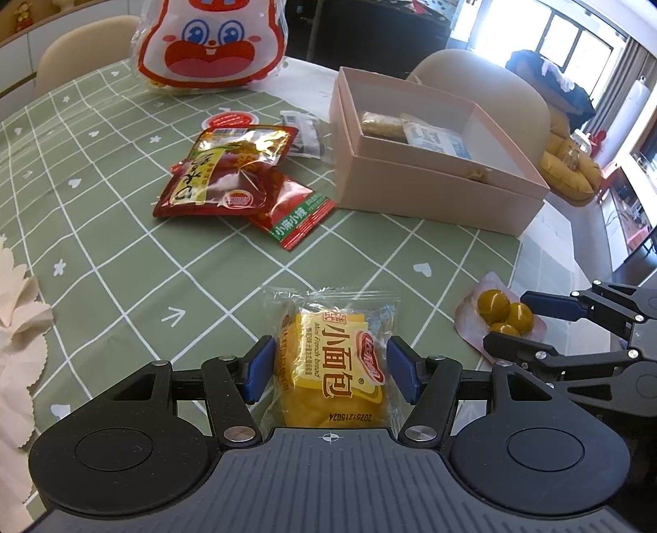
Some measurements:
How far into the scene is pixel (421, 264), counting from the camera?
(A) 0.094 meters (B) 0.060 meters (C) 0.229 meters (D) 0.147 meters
(C) 0.229 meters
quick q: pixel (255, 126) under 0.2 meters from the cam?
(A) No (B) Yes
(A) No
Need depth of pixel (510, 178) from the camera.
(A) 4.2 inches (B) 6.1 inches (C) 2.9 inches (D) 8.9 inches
(D) 8.9 inches
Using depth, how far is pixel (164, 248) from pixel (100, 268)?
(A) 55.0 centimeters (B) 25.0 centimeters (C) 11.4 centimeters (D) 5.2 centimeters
(D) 5.2 centimeters
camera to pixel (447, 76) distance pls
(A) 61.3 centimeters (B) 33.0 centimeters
(A) 61.3 centimeters
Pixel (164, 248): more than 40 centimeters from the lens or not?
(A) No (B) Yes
(A) No
